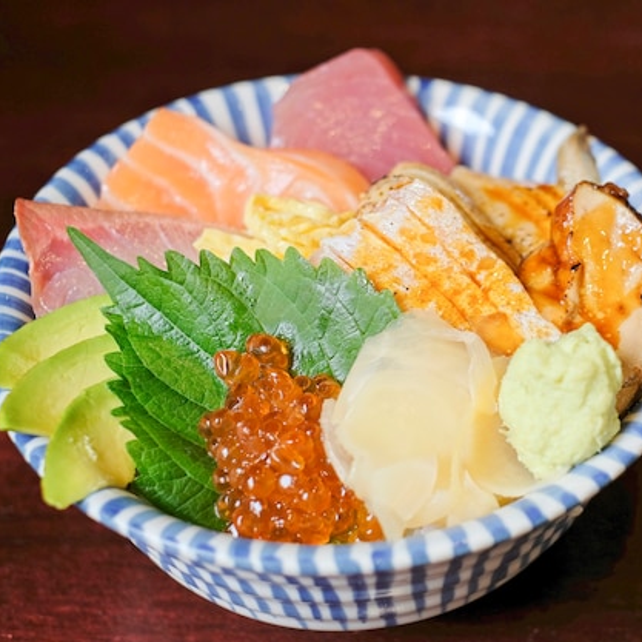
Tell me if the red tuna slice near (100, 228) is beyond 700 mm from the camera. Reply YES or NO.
NO
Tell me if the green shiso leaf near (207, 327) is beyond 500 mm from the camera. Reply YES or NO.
NO
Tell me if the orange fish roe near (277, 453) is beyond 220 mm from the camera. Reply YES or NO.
YES
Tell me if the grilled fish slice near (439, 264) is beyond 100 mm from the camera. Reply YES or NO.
YES
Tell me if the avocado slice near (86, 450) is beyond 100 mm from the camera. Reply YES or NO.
YES
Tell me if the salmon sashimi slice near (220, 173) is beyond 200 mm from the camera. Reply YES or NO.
YES
